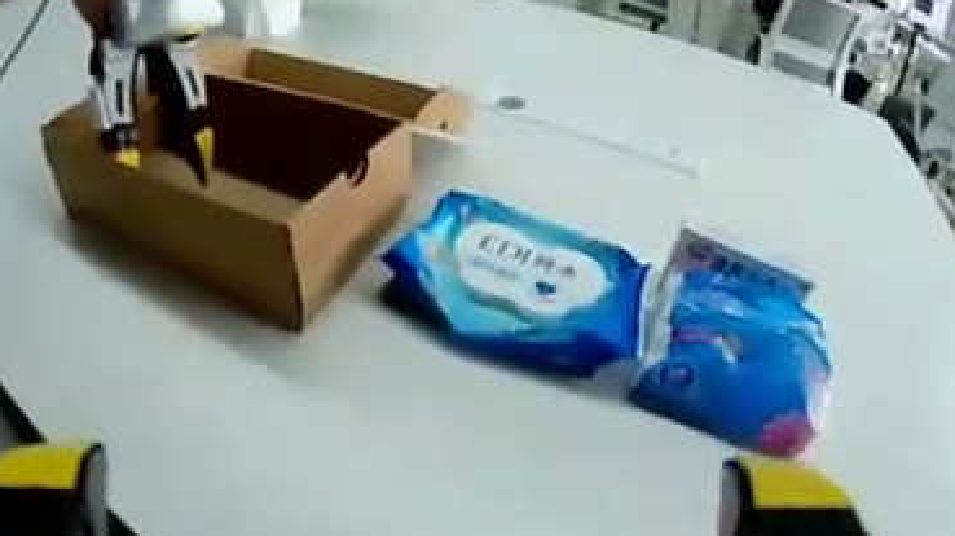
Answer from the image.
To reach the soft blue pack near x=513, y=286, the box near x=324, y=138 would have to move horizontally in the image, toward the right.
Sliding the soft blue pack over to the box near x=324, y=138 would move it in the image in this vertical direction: up.
